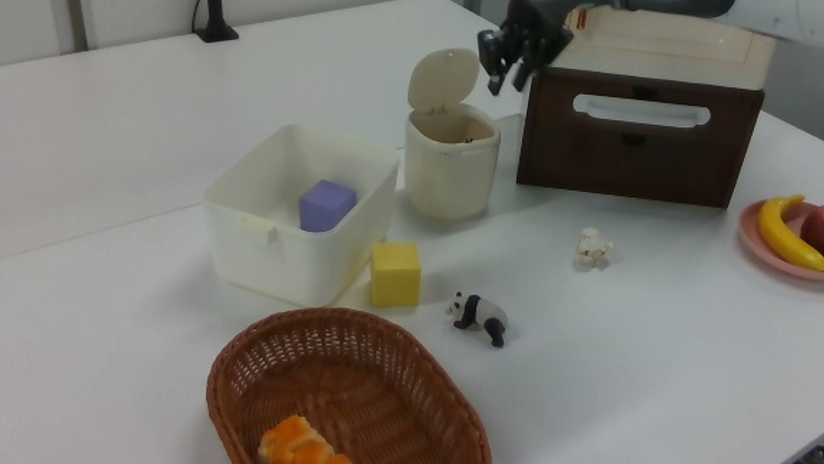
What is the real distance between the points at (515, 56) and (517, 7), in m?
0.071
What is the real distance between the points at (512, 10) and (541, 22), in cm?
4.0
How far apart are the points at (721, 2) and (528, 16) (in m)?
0.342
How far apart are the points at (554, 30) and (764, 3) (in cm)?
36.8
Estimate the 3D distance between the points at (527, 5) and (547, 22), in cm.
3.2
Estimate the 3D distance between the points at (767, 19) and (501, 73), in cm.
44.3
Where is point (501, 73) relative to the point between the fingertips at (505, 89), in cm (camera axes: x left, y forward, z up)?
0.8, -5.1, 1.3
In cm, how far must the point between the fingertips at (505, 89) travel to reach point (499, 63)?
5.7
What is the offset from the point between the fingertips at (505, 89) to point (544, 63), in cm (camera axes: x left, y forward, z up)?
-5.0, -2.3, 3.1
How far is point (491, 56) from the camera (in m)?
1.090
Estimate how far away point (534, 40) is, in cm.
110.4
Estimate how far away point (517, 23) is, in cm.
106.1
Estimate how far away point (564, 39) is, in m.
1.130
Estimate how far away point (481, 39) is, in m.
1.083
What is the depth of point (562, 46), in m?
1.137
